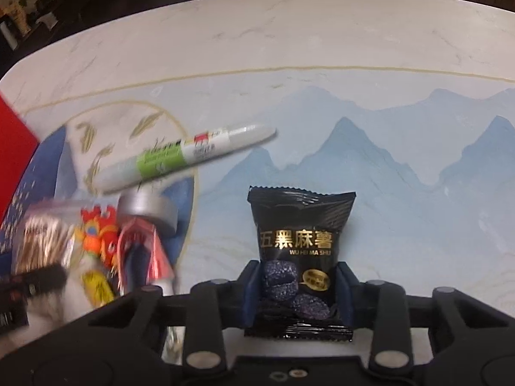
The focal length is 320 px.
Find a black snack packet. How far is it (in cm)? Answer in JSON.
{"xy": [299, 225], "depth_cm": 14.3}
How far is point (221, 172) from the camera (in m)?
0.220
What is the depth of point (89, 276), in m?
0.177
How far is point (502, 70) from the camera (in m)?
0.261
